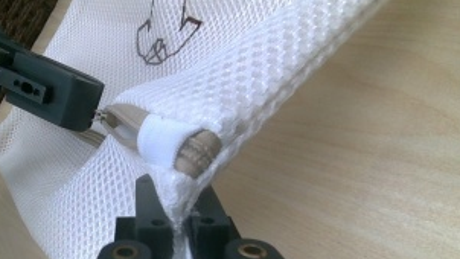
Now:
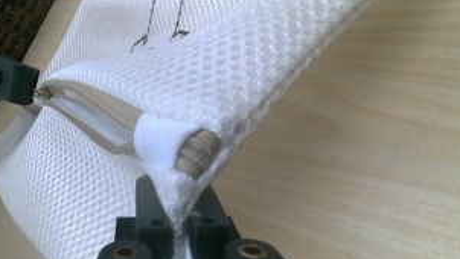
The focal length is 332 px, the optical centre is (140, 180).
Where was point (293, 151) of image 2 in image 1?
[385, 147]
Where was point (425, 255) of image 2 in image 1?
out of view
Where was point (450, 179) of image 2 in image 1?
out of view
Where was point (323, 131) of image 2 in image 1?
[430, 124]
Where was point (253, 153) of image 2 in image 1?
[330, 147]
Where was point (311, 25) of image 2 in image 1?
moved
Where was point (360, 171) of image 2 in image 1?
out of view
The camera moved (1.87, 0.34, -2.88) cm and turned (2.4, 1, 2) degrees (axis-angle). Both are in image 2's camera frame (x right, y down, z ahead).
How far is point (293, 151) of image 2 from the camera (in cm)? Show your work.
Same point in image 1: (385, 147)
Lens distortion: small
With the camera's turn undone = (385, 147) rotated by (-2.4, -1, -2) degrees = (374, 153)
Parallax in x = 374 - 293 = 81 px
Pixels from centre = 374 - 140 = 234 px
Depth = (focal length * move right - pixels from centre * move ahead) / parallax = (332 * 1.87 - 234 * (-2.88)) / 81 = (620.84 - (-673.92)) / 81 = 1294.76 / 81 = 16.0 cm
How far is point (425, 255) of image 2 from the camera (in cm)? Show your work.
Same point in image 1: out of view, so can't triangulate
Depth ≈ 11.7 cm
